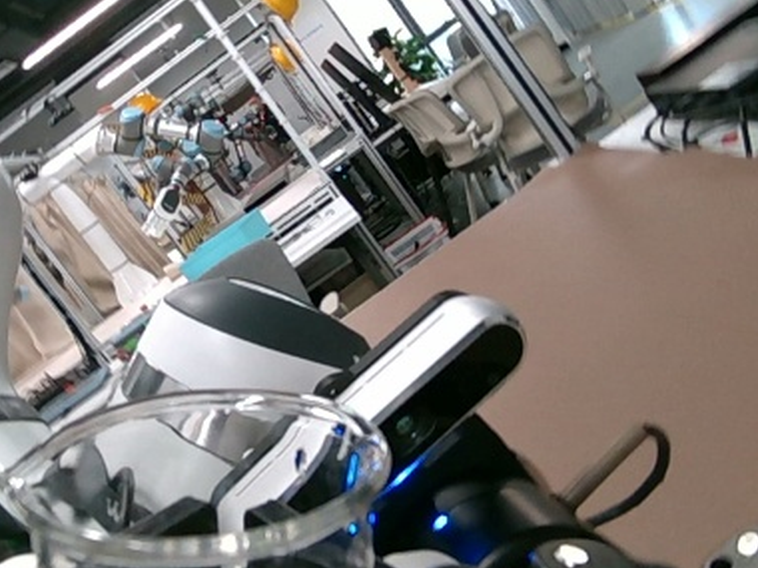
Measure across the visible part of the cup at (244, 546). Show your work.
Physical size ≈ 4.7 cm
Edges: (32, 546), (372, 546)
Apparent size = 372 − 32 = 340 px
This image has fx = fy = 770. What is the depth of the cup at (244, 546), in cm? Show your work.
Depth = focal length × physical size ÷ apparent size = 770 × 4.7 ÷ 340 = 10.6 cm
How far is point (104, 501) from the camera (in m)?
0.137
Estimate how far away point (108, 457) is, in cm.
14.1
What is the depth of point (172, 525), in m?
0.137
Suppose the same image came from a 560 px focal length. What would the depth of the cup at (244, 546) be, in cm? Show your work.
Depth = focal length × physical size ÷ apparent size = 560 × 4.7 ÷ 340 = 7.7 cm
